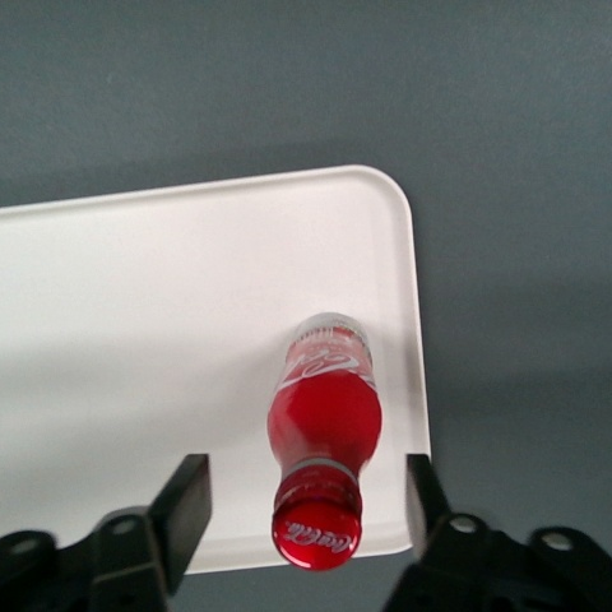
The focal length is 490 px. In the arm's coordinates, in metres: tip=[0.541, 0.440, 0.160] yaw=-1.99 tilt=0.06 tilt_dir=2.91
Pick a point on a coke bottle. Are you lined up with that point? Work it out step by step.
Coke bottle: pixel (327, 429)
Spot straight below the gripper: (307, 420)
Gap right in the image ≈ 0.008 m
Gap up in the image ≈ -0.003 m
Image right, in the arm's axes = (cos(yaw), sin(yaw)) = (cos(-1.99), sin(-1.99)) = (-0.407, -0.913)
Image up, in the arm's axes = (-sin(yaw), cos(yaw)) = (0.913, -0.407)
Move = gap right × image right + gap up × image up = 0.008 × (-0.407, -0.913) + (-0.003) × (0.913, -0.407) = (-0.006, -0.006) m
Goal = tip + move = (0.541, 0.440) + (-0.006, -0.006) = (0.535, 0.434) m
Length of the move = √((-0.006)² + (-0.006)²) = 0.008 m
Lined up (within 0.02 m)? 0.008 < 0.02, so yes
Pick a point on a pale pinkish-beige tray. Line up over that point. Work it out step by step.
Pale pinkish-beige tray: pixel (111, 319)
Spot straight below the gripper: (307, 420)
Gap right in the image ≈ -0.134 m
Gap up in the image ≈ 0.016 m
Image right, in the arm's axes = (cos(yaw), sin(yaw)) = (cos(-1.99), sin(-1.99)) = (-0.407, -0.913)
Image up, in the arm's axes = (-sin(yaw), cos(yaw)) = (0.913, -0.407)
Move = gap right × image right + gap up × image up = -0.134 × (-0.407, -0.913) + 0.016 × (0.913, -0.407) = (0.069, 0.116) m
Goal = tip + move = (0.541, 0.440) + (0.069, 0.116) = (0.610, 0.556) m
Length of the move = √(0.069² + 0.116²) = 0.135 m
Lined up before the move (within 0.02 m)? 0.135 ≥ 0.02, so no
